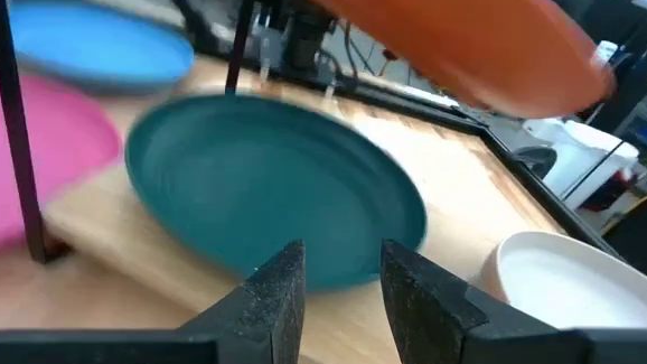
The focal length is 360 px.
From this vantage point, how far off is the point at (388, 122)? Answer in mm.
578 millimetres
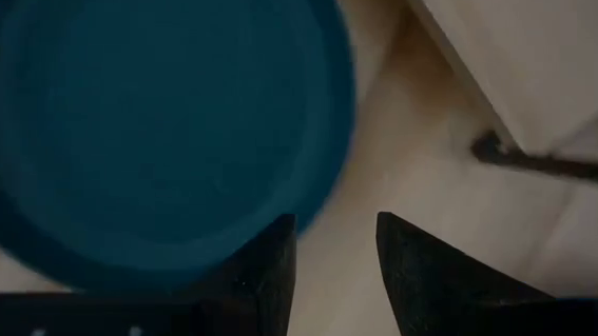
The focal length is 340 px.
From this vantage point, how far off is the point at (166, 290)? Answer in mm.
190 millimetres
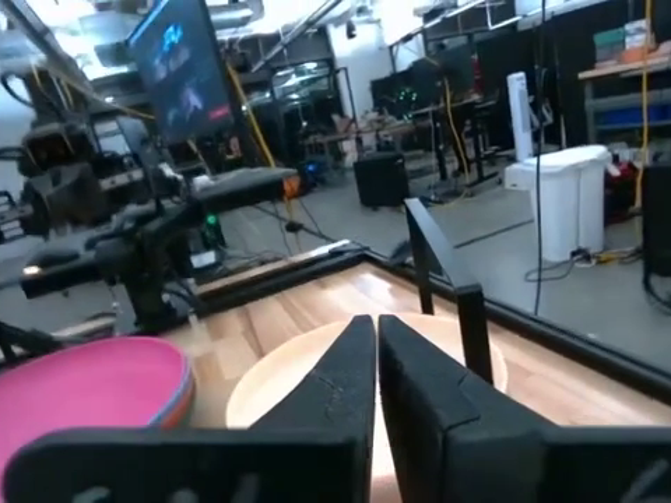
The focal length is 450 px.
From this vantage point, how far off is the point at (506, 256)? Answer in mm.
2671 millimetres
